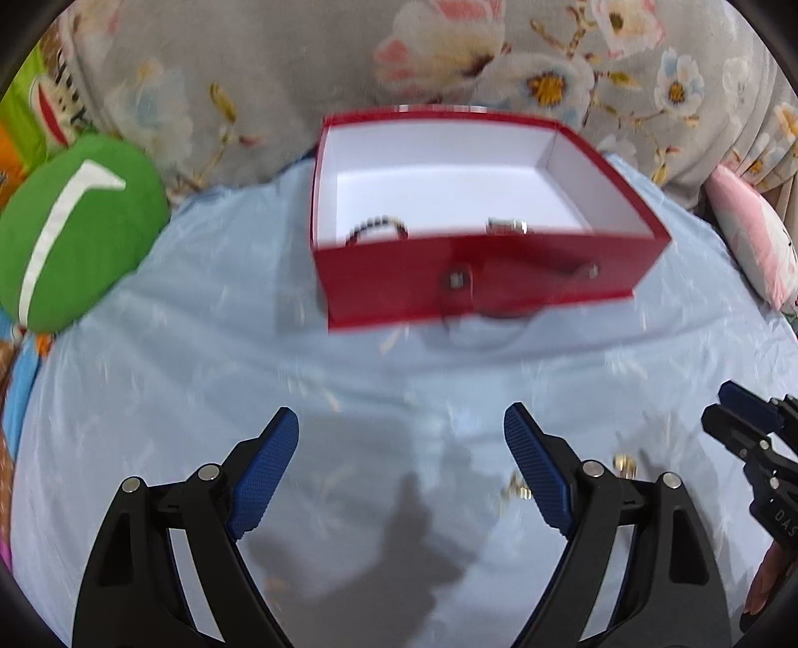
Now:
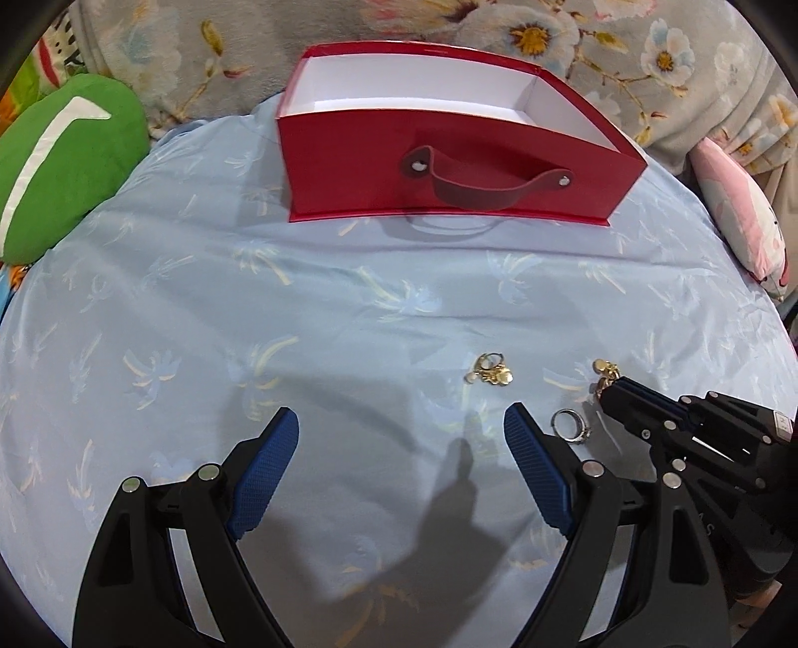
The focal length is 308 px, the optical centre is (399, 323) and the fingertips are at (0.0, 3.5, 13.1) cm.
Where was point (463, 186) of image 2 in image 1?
[499, 300]
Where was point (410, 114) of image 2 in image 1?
[448, 240]
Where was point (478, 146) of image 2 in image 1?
[513, 257]
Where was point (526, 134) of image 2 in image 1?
[558, 240]
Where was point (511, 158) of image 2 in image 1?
[544, 258]
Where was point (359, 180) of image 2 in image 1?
[397, 295]
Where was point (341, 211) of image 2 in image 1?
[379, 317]
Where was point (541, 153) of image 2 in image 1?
[572, 251]
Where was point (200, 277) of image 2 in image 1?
[248, 396]
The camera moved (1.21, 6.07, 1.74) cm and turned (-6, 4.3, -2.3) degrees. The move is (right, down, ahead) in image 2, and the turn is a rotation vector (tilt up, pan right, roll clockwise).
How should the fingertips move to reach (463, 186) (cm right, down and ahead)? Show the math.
Match in image 1: (499, 300)
Lens distortion: too large to triangulate
Depth ≈ 18.0 cm
Right of the camera ≈ 4.1 cm
Down from the camera ≈ -8.8 cm
From the fingertips = (right, down, depth) - fingertips = (4.1, -8.8, 18.0) - (0.0, 3.5, 13.1) = (4.1, -12.3, 4.9) cm
Would the fingertips close on that exact spot? no
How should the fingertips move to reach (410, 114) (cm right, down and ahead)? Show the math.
Match in image 1: (448, 240)
Lens distortion: too large to triangulate
Depth ≈ 16.1 cm
Right of the camera ≈ 0.7 cm
Down from the camera ≈ -13.1 cm
From the fingertips = (right, down, depth) - fingertips = (0.7, -13.1, 16.1) - (0.0, 3.5, 13.1) = (0.7, -16.6, 3.0) cm
Would the fingertips close on that exact spot? no
